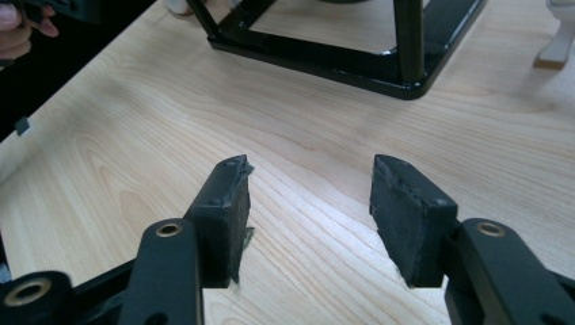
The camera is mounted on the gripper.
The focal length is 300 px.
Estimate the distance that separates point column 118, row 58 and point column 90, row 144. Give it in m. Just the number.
0.172
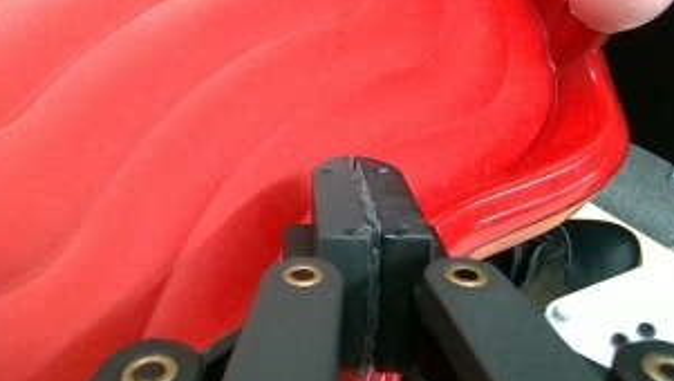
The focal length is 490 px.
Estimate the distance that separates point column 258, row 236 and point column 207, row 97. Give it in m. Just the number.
0.036
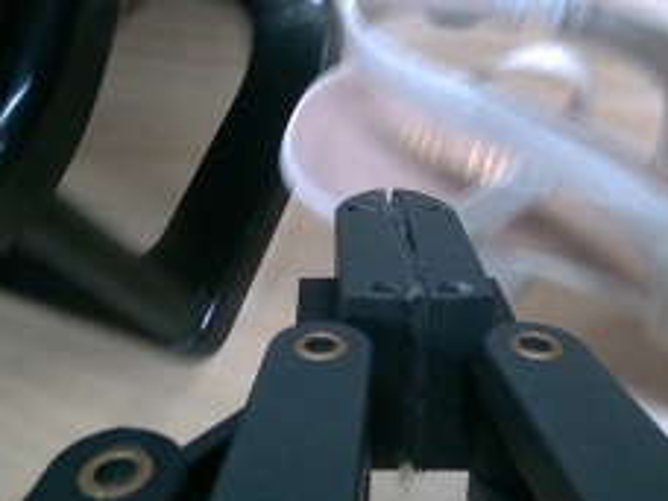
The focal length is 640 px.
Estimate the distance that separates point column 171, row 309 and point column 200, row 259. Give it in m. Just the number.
0.030
